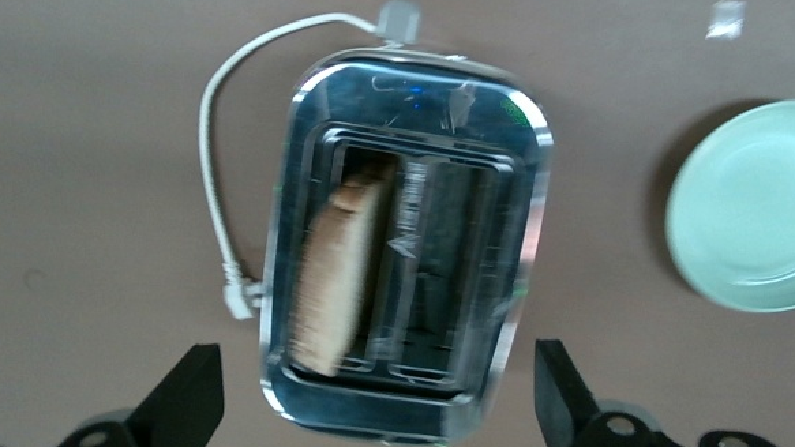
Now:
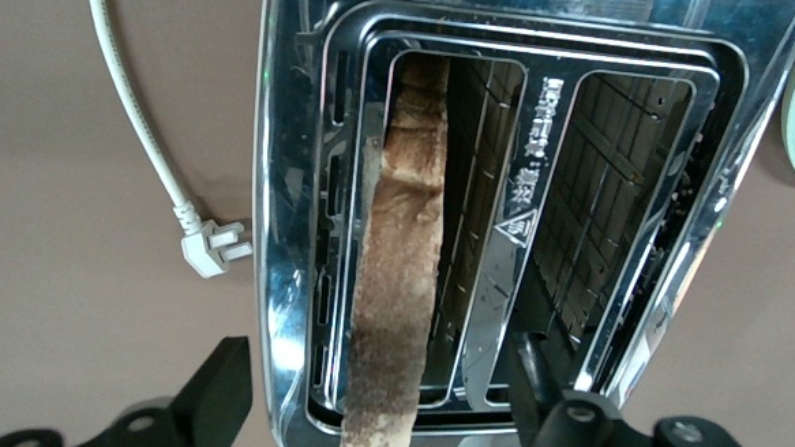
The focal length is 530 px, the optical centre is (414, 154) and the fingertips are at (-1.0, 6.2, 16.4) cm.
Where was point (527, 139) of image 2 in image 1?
[408, 194]
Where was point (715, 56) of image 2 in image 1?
[500, 157]
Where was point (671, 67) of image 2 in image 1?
[479, 161]
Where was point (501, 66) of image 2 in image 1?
[400, 158]
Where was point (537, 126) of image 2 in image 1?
[414, 187]
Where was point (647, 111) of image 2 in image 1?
[479, 187]
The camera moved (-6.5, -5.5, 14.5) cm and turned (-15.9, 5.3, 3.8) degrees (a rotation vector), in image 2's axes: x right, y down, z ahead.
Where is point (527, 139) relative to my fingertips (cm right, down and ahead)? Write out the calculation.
Same point in image 1: (408, 194)
Lens distortion: small
With the camera's turn undone = (408, 194) rotated by (15.9, -5.3, -3.8) degrees = (356, 47)
Parallax in x = 356 - 527 = -171 px
Pixels from centre = 356 - 414 = -58 px
Depth = (focal length · move right - pixels from centre · move ahead) / parallax = (530 · (-6.5) - (-58) · 14.5) / (-171) = (-3445 - (-841)) / (-171) = -2604 / (-171) = 15.2 cm
Right of the camera = (x - centre x) · depth / focal length = (527 - 414) · 15.2 / 530 = 3.2 cm
Down from the camera = (y - centre y) · depth / focal length = (139 - 154) · 15.2 / 530 = -0.4 cm
From the fingertips = (right, down, depth) - fingertips = (3.2, -0.4, 15.2) - (-1.0, 6.2, 16.4) = (4.2, -6.6, -1.2) cm
Between the fingers? no
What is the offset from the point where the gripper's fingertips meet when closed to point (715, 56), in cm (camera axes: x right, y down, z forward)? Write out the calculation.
Same point in image 1: (500, 157)
Lens distortion: small
With the camera's turn undone = (500, 157) rotated by (15.9, -5.3, -3.8) degrees = (447, 3)
Parallax in x = 447 - 715 = -268 px
Pixels from centre = 447 - 414 = 33 px
Depth = (focal length · move right - pixels from centre · move ahead) / parallax = (530 · (-6.5) - 33 · 14.5) / (-268) = (-3445 - 478.5) / (-268) = -3923.5 / (-268) = 14.6 cm
Right of the camera = (x - centre x) · depth / focal length = (715 - 414) · 14.6 / 530 = 8.3 cm
Down from the camera = (y - centre y) · depth / focal length = (56 - 154) · 14.6 / 530 = -2.7 cm
From the fingertips = (right, down, depth) - fingertips = (8.3, -2.7, 14.6) - (-1.0, 6.2, 16.4) = (9.3, -8.9, -1.8) cm
Between the fingers? no
